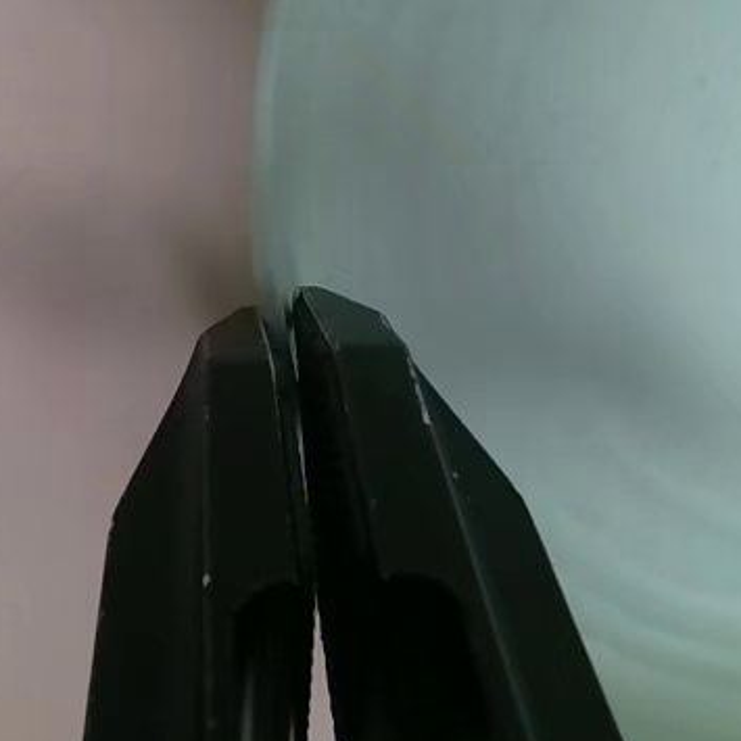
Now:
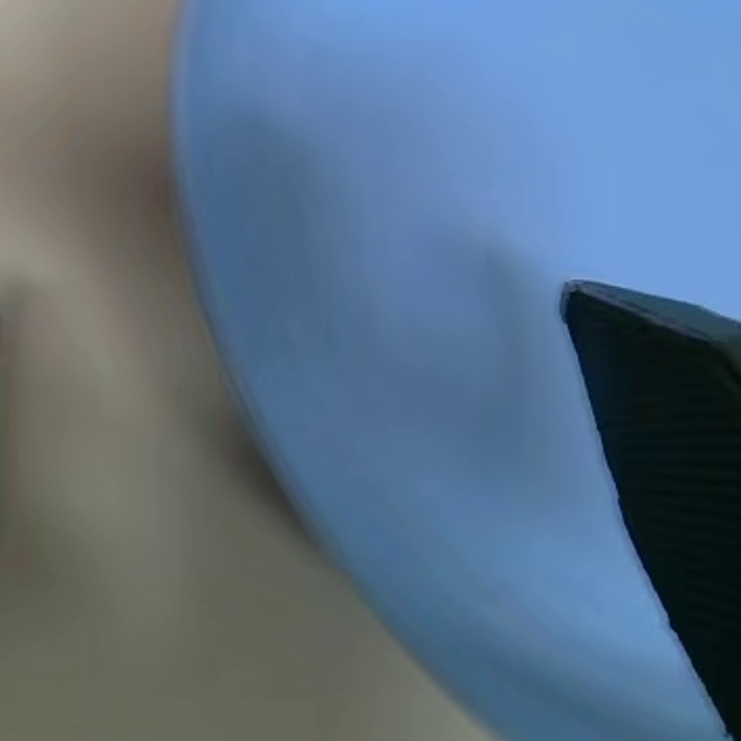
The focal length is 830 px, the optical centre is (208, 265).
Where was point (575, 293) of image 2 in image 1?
on the gripper
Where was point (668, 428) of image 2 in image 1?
on the gripper
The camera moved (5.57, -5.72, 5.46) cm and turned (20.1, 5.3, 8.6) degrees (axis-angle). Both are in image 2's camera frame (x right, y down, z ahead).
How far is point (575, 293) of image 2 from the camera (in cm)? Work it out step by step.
In image 1: it moves with the camera, so can't triangulate
Depth by eye ~ 9.9 cm
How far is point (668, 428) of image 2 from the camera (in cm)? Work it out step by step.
In image 1: it moves with the camera, so can't triangulate
Depth by eye ~ 8.0 cm
